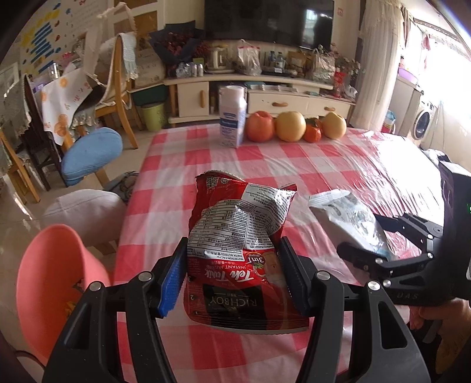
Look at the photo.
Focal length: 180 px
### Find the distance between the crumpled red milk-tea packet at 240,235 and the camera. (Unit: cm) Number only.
10

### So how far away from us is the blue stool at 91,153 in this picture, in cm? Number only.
46

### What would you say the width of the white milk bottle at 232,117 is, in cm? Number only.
6

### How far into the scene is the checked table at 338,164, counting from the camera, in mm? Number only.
384

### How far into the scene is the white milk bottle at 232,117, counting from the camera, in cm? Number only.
35

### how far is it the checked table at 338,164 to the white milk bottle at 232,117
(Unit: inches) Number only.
11

